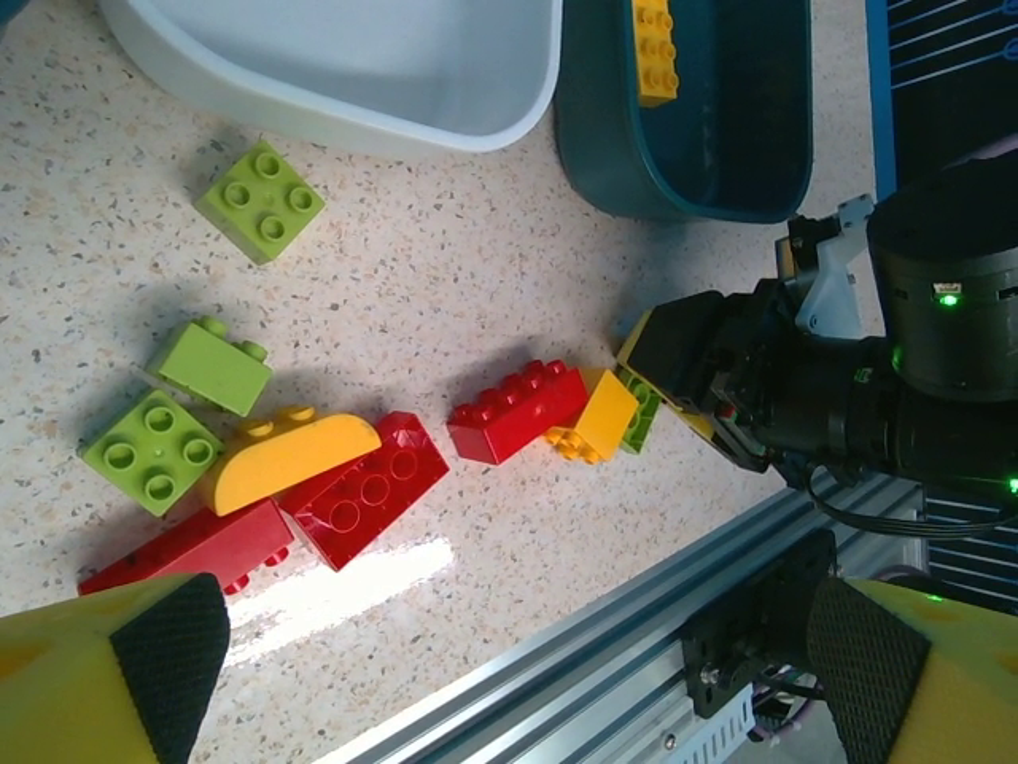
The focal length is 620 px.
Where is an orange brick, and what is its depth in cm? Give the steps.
Location: (592, 417)
Edge pixels: (570, 457), (627, 390)
Apparent size = √((627 - 570)² + (457 - 390)²) = 88 px
Real size ≈ 4.6 cm
Depth = focal length · real size / apparent size = 620 · 4.6 / 88 = 32.4 cm
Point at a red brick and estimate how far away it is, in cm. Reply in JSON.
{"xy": [517, 409], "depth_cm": 28.3}
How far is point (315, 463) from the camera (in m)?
0.226
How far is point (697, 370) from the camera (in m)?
0.301
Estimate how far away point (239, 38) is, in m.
0.232
